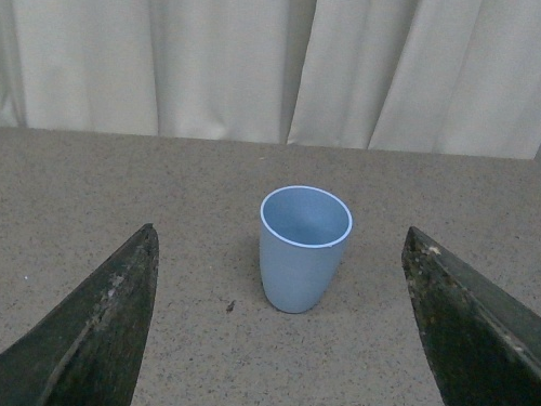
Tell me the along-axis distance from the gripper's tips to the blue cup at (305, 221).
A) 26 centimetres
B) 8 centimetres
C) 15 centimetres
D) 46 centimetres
A) 26 centimetres
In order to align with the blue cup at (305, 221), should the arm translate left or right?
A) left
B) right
B) right
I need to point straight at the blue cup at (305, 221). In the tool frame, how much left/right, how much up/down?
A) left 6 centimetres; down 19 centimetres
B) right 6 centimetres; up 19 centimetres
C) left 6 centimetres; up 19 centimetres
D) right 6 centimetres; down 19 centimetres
D) right 6 centimetres; down 19 centimetres
